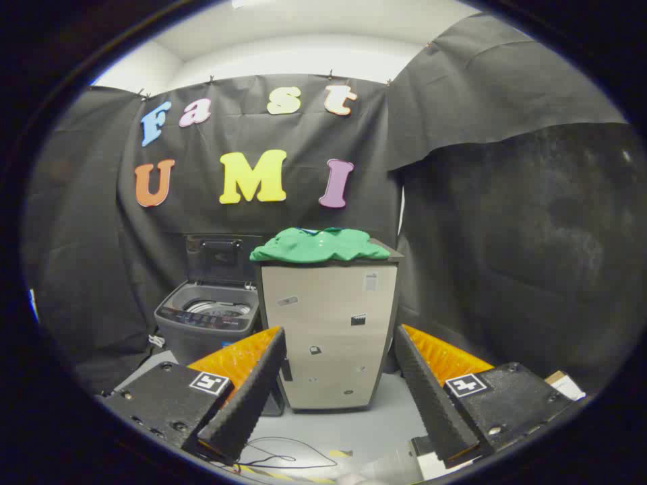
> Distance from camera: which is greater, the grey top-loading washing machine located at x=209, y=323 or the spot at pixel x=296, y=209?
Looks like the spot at pixel x=296, y=209.
> Could you work out the distance between the tall beige cabinet located at x=330, y=337 and the grey top-loading washing machine located at x=209, y=323, in centimetres?
Estimated: 37.8 centimetres.
> The folded green cloth garment located at x=319, y=245 — depth, in centimetres?
Roughly 60.5 centimetres.
> In this picture, how far from the camera is the tall beige cabinet located at x=330, y=337, in centimetres?
It's roughly 61.0 centimetres from the lens.
> What is the Euclidean distance between the folded green cloth garment located at x=319, y=245 and the spot at pixel x=456, y=168, in centimetres?
About 58.4 centimetres apart.
> From the spot at pixel x=296, y=209, how far is the spot at pixel x=504, y=325, in centimetres?
110.1 centimetres or so.
